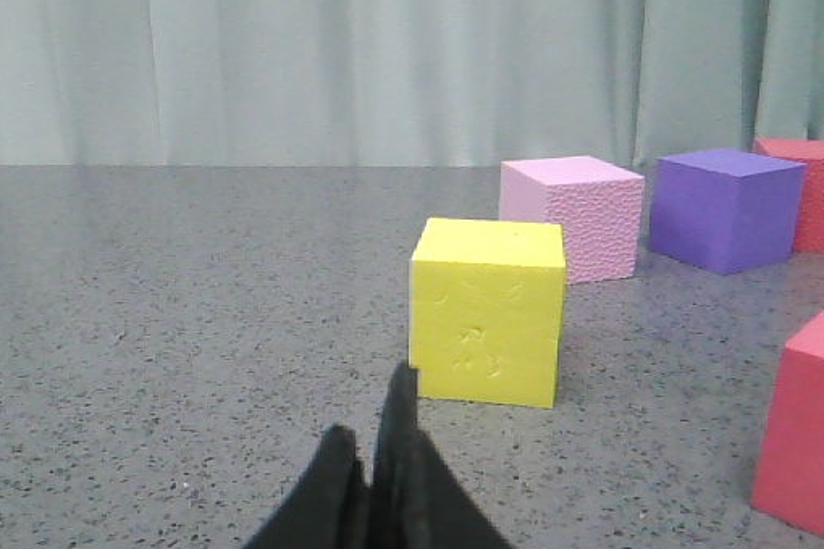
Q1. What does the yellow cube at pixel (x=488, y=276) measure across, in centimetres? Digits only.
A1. 6.0

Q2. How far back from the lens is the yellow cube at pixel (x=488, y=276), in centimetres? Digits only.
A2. 31.1

